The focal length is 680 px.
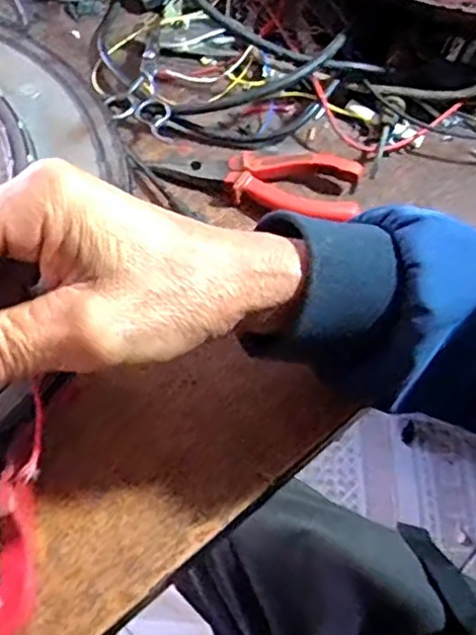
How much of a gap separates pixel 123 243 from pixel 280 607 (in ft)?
1.609

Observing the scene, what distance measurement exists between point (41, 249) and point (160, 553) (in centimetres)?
17.4

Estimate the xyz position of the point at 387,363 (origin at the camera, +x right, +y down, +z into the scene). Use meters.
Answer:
(0.062, 0.018, 0.293)

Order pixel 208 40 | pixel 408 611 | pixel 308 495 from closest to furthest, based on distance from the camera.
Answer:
1. pixel 208 40
2. pixel 408 611
3. pixel 308 495

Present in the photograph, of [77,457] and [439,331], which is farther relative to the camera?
[77,457]

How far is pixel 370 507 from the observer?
1.168m

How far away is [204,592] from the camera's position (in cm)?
67.2

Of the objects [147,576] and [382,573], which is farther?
[382,573]

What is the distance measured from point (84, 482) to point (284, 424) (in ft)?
0.350

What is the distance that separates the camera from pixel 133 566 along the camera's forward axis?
334mm

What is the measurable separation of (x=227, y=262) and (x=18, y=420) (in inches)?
4.31

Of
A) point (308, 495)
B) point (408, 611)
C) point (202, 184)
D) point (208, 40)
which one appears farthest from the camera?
point (308, 495)

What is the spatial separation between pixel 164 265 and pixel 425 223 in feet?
0.379

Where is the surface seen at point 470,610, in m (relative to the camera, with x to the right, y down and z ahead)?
(0.182, 0.226, 0.580)

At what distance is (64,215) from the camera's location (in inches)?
8.90

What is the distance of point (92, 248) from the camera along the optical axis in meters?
0.231

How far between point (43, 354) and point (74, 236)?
4.1 centimetres

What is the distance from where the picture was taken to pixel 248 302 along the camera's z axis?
10.27 inches

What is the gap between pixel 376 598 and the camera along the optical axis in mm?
595

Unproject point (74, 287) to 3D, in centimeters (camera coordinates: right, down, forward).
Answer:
(-5.7, -1.1, 23.5)

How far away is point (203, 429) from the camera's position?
0.373m

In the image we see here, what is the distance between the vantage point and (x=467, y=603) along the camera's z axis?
1.928ft
